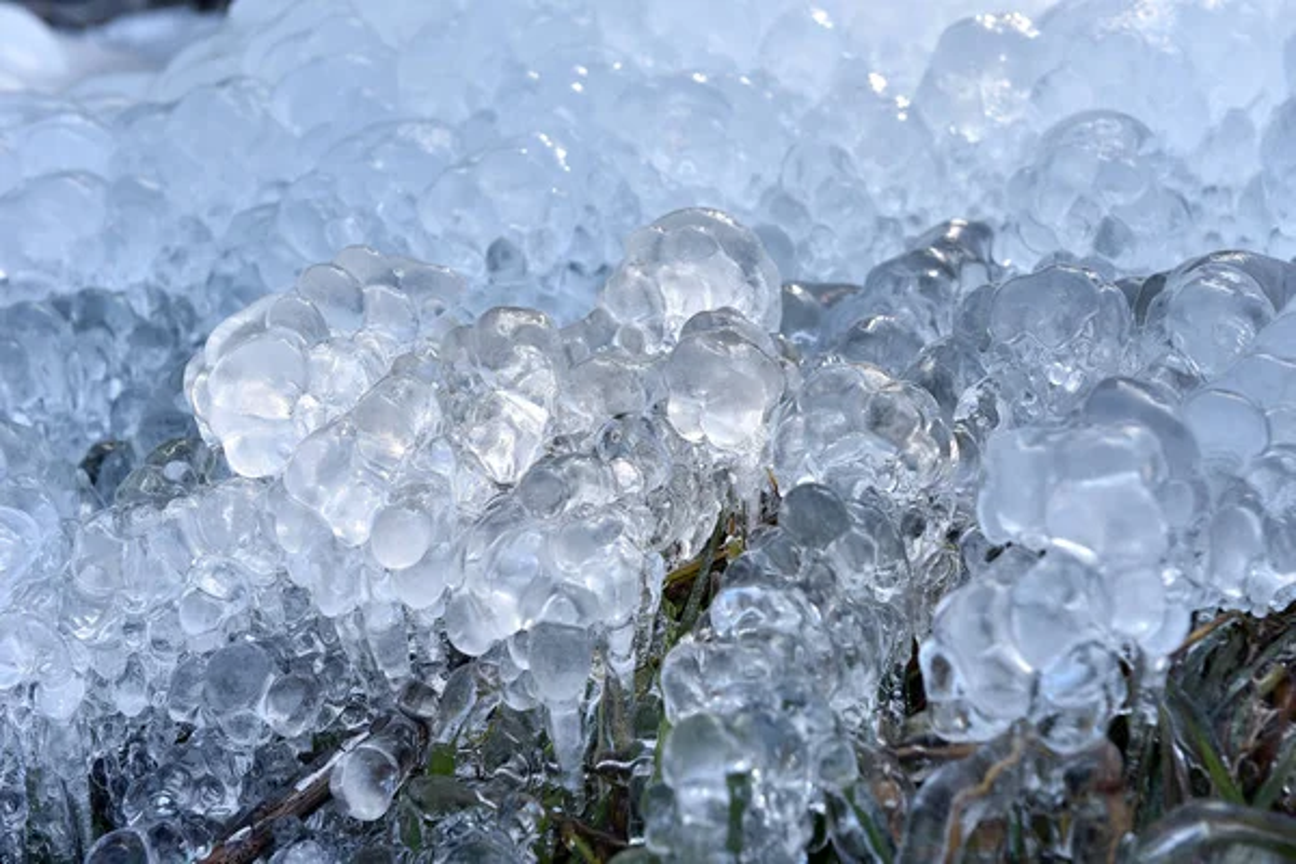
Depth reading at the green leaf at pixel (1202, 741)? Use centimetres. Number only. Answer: 37.3
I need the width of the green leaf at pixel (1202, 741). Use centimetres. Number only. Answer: 0.4
